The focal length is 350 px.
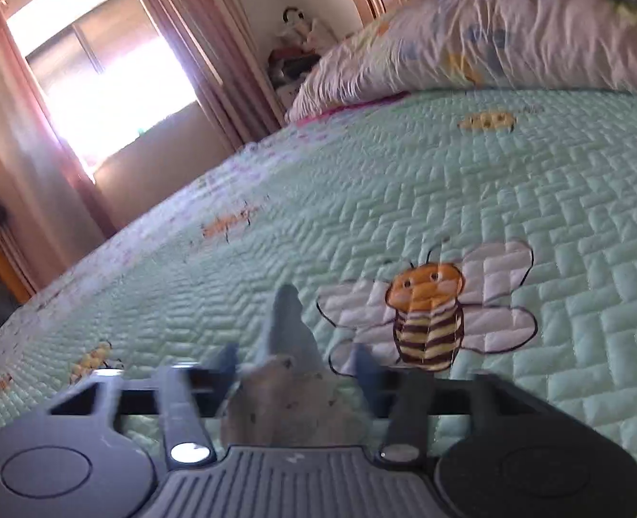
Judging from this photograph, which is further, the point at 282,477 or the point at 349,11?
the point at 349,11

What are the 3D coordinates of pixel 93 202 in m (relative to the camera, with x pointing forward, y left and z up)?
(1.891, 1.391, 0.360)

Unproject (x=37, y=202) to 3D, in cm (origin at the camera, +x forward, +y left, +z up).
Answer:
(168.2, 172.7, 35.7)

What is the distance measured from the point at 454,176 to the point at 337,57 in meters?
1.003

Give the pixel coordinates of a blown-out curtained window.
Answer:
(105, 77)

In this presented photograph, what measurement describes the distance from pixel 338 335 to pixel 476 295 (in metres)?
0.089

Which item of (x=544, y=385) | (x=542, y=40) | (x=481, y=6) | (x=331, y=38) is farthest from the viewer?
(x=331, y=38)

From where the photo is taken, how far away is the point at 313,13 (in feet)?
6.262

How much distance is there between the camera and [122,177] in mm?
1992

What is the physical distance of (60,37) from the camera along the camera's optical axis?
1.976 metres

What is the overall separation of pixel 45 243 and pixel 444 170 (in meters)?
2.265

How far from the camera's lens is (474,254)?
0.220 m

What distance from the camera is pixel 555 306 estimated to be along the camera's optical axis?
0.494ft

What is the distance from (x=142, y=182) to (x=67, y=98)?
3.971 feet

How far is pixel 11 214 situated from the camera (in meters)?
1.613

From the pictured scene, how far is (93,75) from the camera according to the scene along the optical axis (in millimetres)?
2180

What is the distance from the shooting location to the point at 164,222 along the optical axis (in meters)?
1.049

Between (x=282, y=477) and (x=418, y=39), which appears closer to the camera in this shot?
(x=282, y=477)
